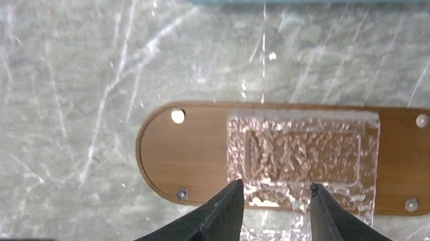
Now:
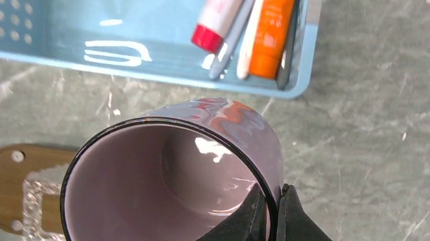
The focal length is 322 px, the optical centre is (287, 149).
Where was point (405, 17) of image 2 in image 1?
out of view
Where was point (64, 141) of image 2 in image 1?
[217, 97]
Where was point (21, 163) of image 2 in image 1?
[182, 123]
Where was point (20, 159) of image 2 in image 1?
[180, 118]
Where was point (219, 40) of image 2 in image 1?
out of view
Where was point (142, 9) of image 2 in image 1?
out of view
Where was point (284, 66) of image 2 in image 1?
out of view
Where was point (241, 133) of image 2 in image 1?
out of view
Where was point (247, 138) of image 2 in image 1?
out of view
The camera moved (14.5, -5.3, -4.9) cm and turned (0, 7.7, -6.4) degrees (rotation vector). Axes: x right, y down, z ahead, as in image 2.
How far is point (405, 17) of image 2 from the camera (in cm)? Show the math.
Match in image 1: out of view, so can't triangulate
Estimated depth ≈ 35.7 cm
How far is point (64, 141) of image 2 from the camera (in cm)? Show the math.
Match in image 1: (217, 97)
Lens distortion: small
Without the rotation = (217, 97) rotated by (0, -7.7, 6.4) degrees = (177, 85)
Parallax in x = 177 − 64 = 113 px
Pixels from centre = 177 − 287 = -110 px
Depth = (focal length × move right − pixels from centre × move ahead) ÷ parallax = (322 × 14.5 − (-110) × (-4.9)) ÷ 113 = (4669 − 539) ÷ 113 = 4130 ÷ 113 = 36.5 cm
